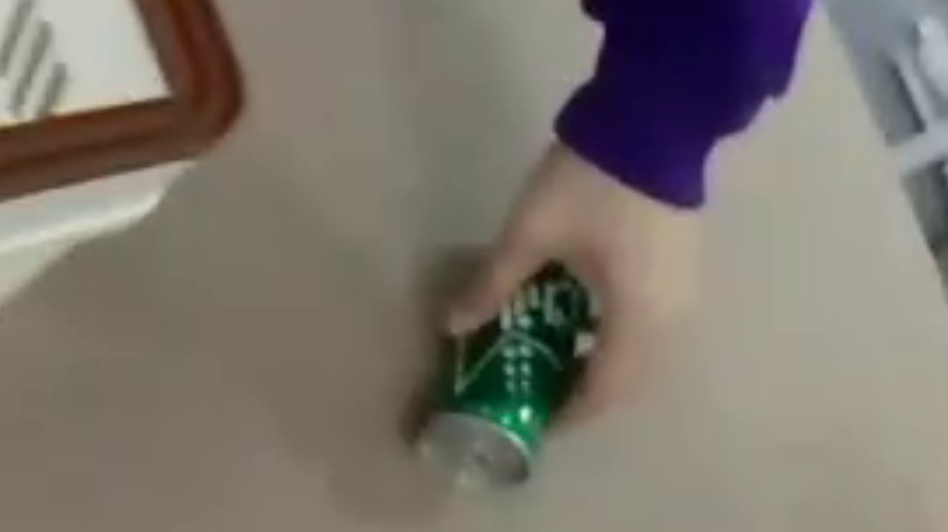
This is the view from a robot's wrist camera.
To fit around the green can, the fingers should spread 2.2 inches.
The physical length of the green can comes to roughly 3.9 inches.
The distance between the lens and the green can is 20.3 inches.
